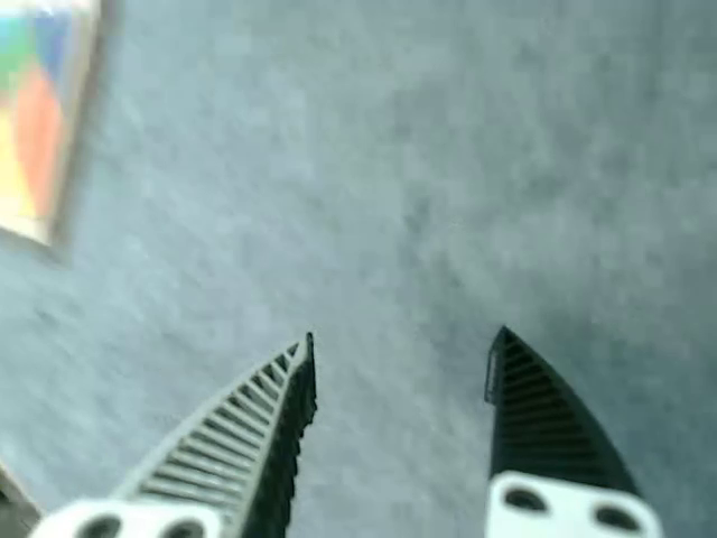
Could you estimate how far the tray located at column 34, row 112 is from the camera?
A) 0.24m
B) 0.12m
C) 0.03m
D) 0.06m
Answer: A
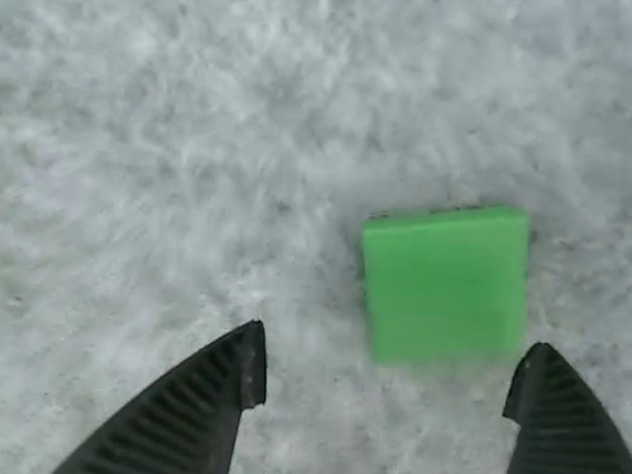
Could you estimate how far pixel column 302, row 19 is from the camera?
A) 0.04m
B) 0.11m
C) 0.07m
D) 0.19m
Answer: B
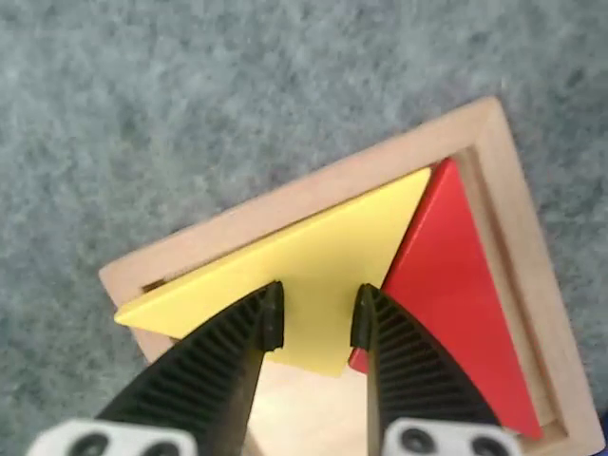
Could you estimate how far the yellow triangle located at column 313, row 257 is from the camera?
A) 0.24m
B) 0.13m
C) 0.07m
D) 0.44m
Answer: B
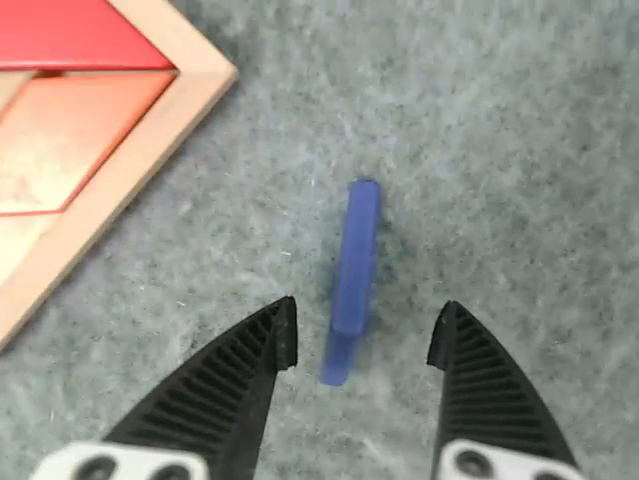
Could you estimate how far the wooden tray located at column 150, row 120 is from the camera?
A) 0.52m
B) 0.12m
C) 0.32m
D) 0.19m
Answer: B
